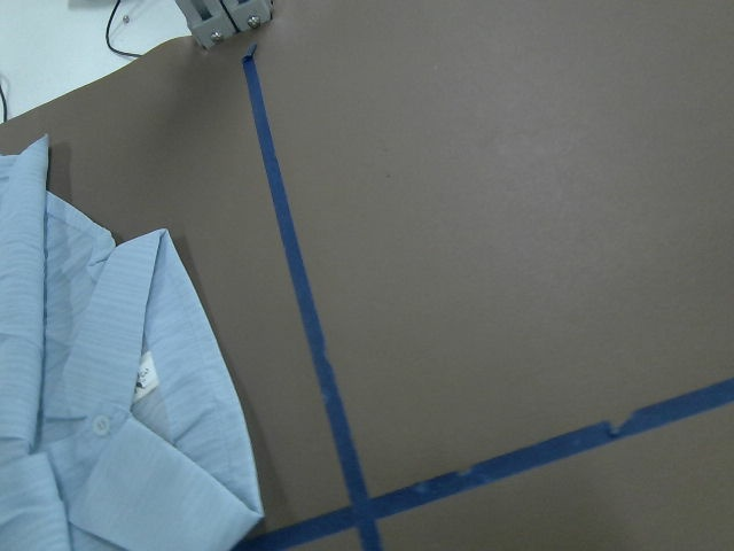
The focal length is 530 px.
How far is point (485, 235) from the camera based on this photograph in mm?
308

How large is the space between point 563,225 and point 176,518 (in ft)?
0.87

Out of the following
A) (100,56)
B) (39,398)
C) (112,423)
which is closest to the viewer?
(112,423)

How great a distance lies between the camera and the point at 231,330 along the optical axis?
32.6 centimetres

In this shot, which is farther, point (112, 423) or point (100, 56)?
point (100, 56)

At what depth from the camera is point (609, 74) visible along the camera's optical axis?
0.33m

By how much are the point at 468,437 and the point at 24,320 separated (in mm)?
315

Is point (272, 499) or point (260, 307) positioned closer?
point (272, 499)

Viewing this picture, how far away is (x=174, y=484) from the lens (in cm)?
29.0

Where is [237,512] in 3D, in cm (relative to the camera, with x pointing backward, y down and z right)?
(-27.4, 12.3, -6.7)

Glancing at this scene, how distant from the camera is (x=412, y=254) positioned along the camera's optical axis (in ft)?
1.03

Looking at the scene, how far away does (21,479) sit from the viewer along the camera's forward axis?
31.8cm

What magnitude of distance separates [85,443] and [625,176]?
13.91 inches

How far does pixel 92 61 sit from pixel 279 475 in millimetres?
615

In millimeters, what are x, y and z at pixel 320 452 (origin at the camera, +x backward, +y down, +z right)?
(-278, 94, -25)

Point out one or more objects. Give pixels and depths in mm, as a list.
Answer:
- collar (103, 435): 317 mm

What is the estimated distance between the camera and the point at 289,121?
1.267 ft

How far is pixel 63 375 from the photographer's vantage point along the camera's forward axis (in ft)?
1.13
